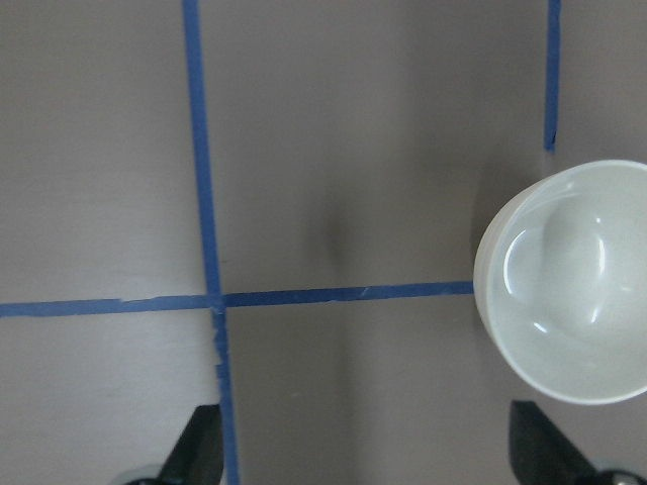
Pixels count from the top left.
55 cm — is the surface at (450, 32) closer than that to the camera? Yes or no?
Yes
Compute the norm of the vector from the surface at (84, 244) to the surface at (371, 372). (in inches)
Estimated: 9 in.
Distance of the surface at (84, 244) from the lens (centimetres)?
Close to 31 cm.
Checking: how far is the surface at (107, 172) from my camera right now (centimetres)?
Depth: 31 cm.
